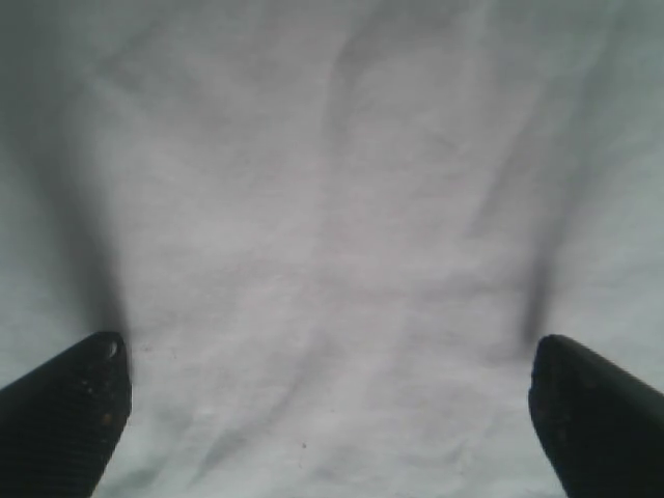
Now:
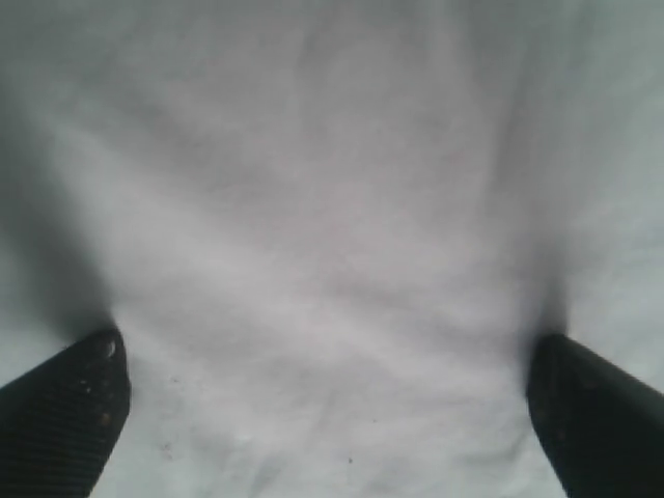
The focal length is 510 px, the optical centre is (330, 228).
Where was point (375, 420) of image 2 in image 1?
[334, 410]
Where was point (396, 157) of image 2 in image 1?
[404, 168]
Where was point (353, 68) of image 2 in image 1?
[381, 80]
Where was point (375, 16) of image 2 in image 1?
[410, 36]
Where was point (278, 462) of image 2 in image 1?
[234, 439]
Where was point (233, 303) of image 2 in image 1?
[223, 279]
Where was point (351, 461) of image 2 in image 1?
[304, 445]
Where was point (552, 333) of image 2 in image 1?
moved
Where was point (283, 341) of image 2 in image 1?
[264, 323]
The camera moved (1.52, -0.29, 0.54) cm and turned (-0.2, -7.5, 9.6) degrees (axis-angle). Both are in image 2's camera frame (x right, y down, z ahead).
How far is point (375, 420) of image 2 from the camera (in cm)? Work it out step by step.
Same point in image 1: (334, 410)
Lens distortion: small
Corrected for the turn = (334, 410) rotated by (0.2, 7.5, -9.6) degrees = (432, 402)
Shift in x = 432 - 375 = 57 px
Pixels from centre = 432 - 330 = 102 px
Depth = (focal length * move right - pixels from centre * move ahead) / shift = (510 * 1.52 - 102 * 0.54) / 57 = (775.2 - 55.08) / 57 = 720.12 / 57 = 12.6 cm
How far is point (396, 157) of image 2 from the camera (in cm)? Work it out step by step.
Same point in image 1: (404, 168)
Lens distortion: small
Corrected for the turn = (404, 168) rotated by (0.2, 7.5, -9.6) degrees = (462, 147)
Shift in x = 462 - 396 = 66 px
Pixels from centre = 462 - 330 = 132 px
Depth = (focal length * move right - pixels from centre * move ahead) / shift = (510 * 1.52 - 132 * 0.54) / 66 = (775.2 - 71.28) / 66 = 703.92 / 66 = 10.7 cm
